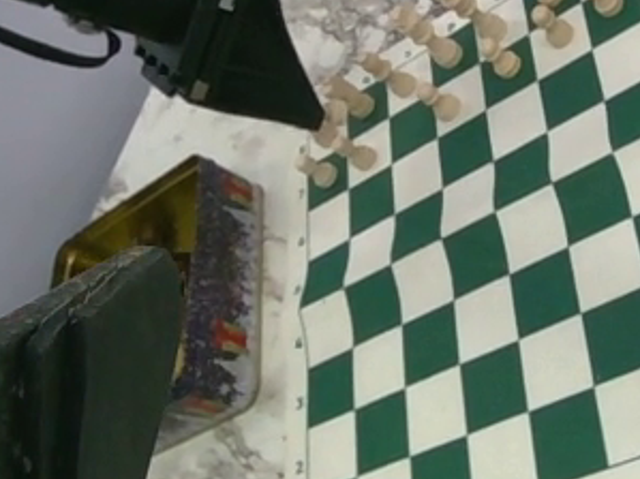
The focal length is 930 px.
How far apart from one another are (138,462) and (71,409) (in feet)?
0.08

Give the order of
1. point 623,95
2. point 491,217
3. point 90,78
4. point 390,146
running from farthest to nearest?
point 90,78, point 390,146, point 491,217, point 623,95

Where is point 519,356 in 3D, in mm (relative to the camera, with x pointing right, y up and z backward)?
(98, -57, -453)

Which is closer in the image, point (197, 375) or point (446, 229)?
point (446, 229)

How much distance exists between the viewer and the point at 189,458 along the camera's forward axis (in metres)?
0.62

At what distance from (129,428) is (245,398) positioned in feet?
1.51

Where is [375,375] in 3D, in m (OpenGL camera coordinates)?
(0.032, -0.074, -0.522)

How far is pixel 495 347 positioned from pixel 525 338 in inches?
0.71

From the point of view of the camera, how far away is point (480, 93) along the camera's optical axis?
1.781ft

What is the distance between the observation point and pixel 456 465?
459 millimetres

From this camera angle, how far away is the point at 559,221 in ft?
1.52

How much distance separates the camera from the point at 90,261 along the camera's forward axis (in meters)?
0.75

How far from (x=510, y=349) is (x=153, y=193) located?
1.076 feet

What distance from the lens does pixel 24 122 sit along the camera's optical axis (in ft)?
2.84

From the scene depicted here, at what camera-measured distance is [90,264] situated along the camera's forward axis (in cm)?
75.2

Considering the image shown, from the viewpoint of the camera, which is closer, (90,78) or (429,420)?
(429,420)

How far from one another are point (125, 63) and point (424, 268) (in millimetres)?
493

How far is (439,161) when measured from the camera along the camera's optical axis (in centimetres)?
54.7

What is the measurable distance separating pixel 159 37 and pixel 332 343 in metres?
0.20

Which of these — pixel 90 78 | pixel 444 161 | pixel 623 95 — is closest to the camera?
pixel 623 95

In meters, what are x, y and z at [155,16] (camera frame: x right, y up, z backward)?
(-0.076, 0.105, -0.446)

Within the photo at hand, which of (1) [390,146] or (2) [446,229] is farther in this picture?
(1) [390,146]

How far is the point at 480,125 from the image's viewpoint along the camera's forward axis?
1.750ft
